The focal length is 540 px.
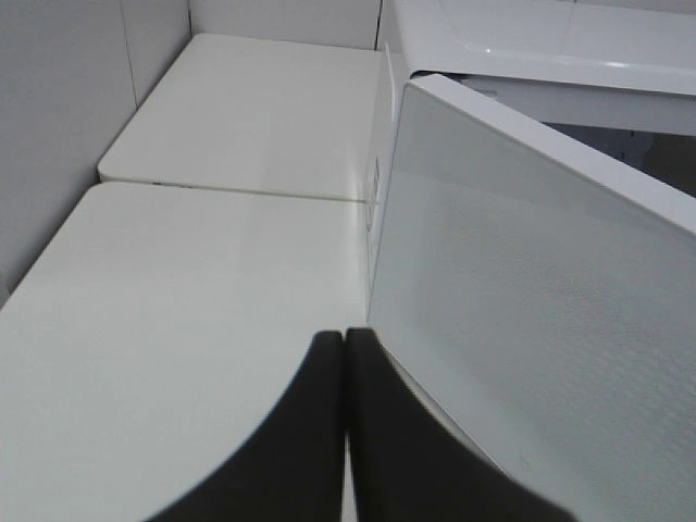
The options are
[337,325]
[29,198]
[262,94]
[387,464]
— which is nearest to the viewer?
[387,464]

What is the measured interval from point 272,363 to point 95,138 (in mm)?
445

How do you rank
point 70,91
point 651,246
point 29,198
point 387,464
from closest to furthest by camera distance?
point 387,464, point 651,246, point 29,198, point 70,91

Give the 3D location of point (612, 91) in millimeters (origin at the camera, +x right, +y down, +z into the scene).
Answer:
(194, -106, 394)

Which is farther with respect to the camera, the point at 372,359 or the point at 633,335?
the point at 633,335

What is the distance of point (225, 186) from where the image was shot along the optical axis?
0.73m

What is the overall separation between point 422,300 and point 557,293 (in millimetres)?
133

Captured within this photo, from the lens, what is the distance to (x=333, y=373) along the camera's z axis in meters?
0.10

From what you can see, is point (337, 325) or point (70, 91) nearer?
point (337, 325)

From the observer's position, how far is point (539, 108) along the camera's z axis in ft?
1.32

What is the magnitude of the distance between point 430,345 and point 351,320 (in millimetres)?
116

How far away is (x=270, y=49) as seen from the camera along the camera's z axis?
1178mm

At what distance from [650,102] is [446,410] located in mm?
292

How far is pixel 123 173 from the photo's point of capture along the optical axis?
2.438ft

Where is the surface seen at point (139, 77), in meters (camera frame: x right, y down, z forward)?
(-0.337, -0.261, 0.885)

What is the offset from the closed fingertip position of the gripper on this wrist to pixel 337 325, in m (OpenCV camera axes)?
(-0.008, 0.058, 0.420)

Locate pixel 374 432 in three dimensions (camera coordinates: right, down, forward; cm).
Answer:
(0.4, 2.8, 7.8)

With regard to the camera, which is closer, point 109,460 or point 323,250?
point 109,460

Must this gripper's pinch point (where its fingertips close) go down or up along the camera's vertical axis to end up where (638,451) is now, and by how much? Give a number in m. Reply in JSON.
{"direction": "down", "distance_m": 0.091}

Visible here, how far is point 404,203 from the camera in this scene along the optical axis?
0.42 metres

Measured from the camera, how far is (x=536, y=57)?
0.40 m

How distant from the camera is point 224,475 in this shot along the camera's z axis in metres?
0.07

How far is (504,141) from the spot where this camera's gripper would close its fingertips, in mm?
241

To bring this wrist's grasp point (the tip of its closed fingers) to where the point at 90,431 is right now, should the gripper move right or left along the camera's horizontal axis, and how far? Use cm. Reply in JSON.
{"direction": "left", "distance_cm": 20.3}

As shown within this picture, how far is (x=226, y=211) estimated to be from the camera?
69.2cm

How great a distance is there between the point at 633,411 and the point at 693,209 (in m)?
0.12

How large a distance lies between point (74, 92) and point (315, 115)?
0.38m
